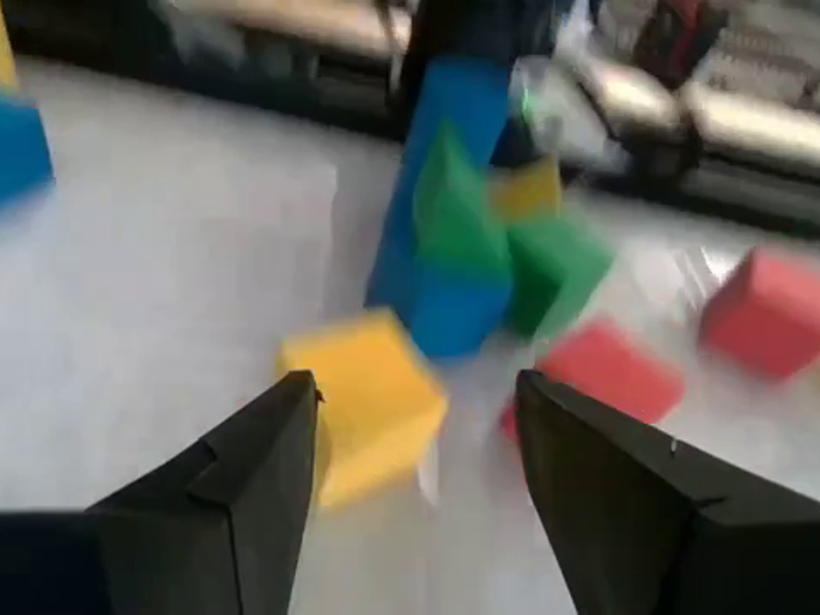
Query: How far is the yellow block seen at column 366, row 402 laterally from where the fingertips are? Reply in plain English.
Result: Probably 0.3in to the left.
